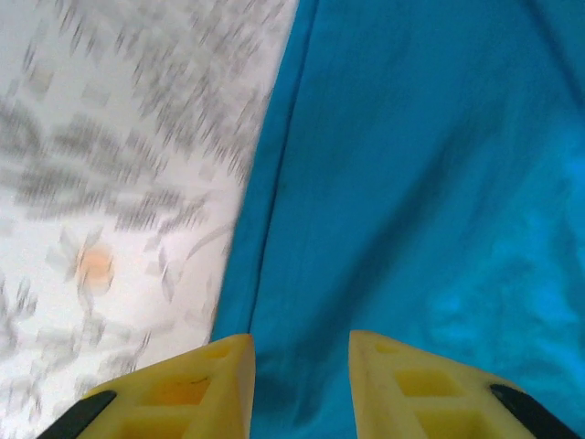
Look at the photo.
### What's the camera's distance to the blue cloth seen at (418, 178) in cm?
Looks like 18.0 centimeters.

